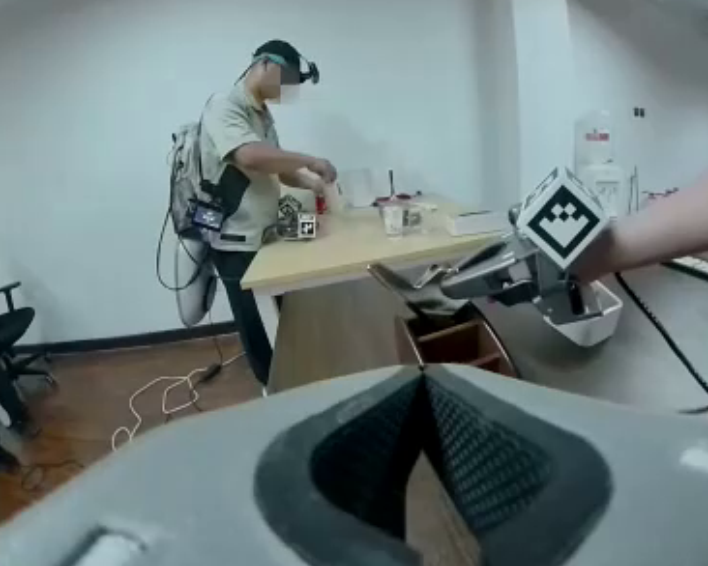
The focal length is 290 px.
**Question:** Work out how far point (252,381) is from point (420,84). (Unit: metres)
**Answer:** 1.99

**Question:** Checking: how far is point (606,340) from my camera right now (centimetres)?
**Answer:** 37

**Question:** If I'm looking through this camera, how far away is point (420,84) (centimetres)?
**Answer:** 151

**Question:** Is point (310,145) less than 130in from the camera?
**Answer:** Yes.

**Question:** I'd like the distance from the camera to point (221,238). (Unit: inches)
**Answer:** 43

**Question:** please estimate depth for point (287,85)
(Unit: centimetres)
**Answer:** 103

